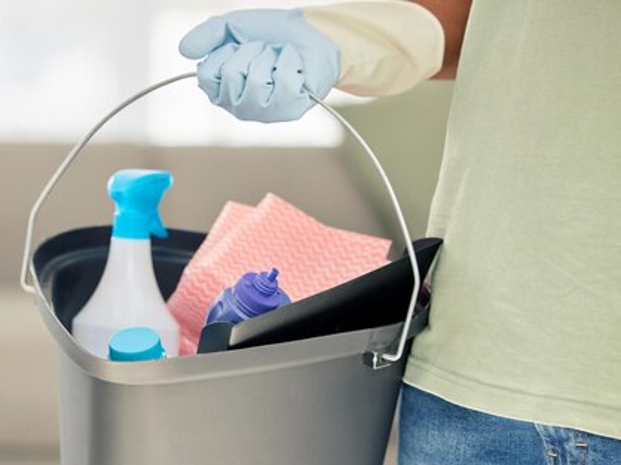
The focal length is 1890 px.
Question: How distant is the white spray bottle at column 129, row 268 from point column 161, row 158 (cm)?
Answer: A string stretched from point column 161, row 158 to the white spray bottle at column 129, row 268 would measure 203.7 centimeters.

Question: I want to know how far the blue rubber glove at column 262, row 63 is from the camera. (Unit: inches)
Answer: The range from the camera to the blue rubber glove at column 262, row 63 is 56.0 inches.

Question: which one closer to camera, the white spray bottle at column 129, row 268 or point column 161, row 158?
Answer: Of the white spray bottle at column 129, row 268 and point column 161, row 158, the one in front from the camera's view is the white spray bottle at column 129, row 268.

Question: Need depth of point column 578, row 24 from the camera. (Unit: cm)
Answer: Seen from the camera, point column 578, row 24 lies at a depth of 145.2 centimeters.

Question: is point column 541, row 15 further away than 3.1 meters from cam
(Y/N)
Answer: N

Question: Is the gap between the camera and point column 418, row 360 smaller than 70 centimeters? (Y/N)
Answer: N

